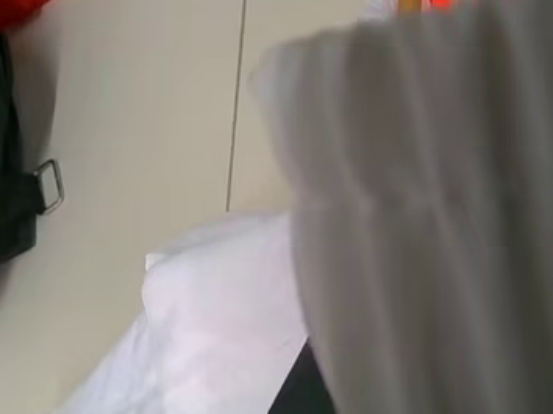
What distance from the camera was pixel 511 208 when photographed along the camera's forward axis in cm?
6.5

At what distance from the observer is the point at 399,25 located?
6.8 centimetres

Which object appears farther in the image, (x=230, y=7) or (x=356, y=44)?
(x=230, y=7)

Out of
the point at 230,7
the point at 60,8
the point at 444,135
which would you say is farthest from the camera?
the point at 60,8

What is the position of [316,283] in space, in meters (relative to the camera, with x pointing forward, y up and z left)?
(0.075, -0.009, -0.005)

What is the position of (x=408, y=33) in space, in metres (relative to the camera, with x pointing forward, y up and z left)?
(0.067, 0.019, -0.015)

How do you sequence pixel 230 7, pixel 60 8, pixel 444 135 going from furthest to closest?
pixel 60 8, pixel 230 7, pixel 444 135

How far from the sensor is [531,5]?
63 mm

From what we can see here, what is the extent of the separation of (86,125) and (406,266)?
365mm

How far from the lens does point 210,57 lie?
34.8 cm

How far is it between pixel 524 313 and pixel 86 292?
32.4 centimetres

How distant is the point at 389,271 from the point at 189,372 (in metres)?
0.16

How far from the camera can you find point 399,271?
0.222ft

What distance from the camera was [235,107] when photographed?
0.33 metres

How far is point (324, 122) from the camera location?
2.80 inches

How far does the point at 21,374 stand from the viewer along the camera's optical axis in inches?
14.83

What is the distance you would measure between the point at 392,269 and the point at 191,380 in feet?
0.52

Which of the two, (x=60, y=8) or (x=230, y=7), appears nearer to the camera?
(x=230, y=7)

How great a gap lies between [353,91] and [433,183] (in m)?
0.01

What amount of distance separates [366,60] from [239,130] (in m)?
0.25

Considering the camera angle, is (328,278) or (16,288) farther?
(16,288)

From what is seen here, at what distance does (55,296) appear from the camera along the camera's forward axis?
376mm

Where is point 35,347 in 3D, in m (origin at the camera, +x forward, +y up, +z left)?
(0.375, -0.082, 0.138)
